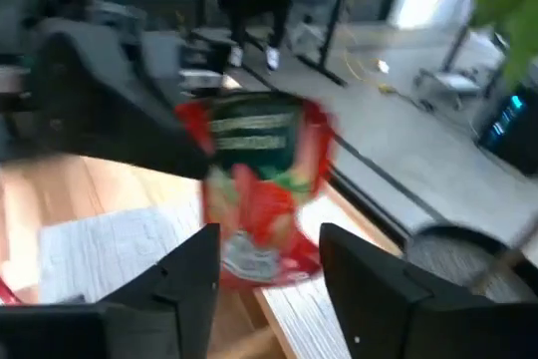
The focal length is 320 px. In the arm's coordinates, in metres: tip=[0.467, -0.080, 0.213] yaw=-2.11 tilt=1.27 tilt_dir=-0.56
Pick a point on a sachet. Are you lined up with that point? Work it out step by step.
Sachet: at (263, 189)
Spot straight below the gripper: (276, 236)
Offset right in the picture ≈ -0.005 m
Offset up in the picture ≈ 0.010 m
Picture right, in the arm's axes = (cos(yaw), sin(yaw)) = (cos(-2.11), sin(-2.11)) = (-0.513, -0.858)
Picture up, in the arm's axes = (-sin(yaw), cos(yaw)) = (0.858, -0.513)
Move = offset right × picture right + offset up × picture up = -0.005 × (-0.513, -0.858) + 0.010 × (0.858, -0.513) = (0.011, -0.001) m
Goal = tip + move = (0.467, -0.080) + (0.011, -0.001) = (0.478, -0.081) m
Length of the move = √(0.011² + (-0.001)²) = 0.011 m
Lined up (within 0.02 m)? 0.011 < 0.02, so yes
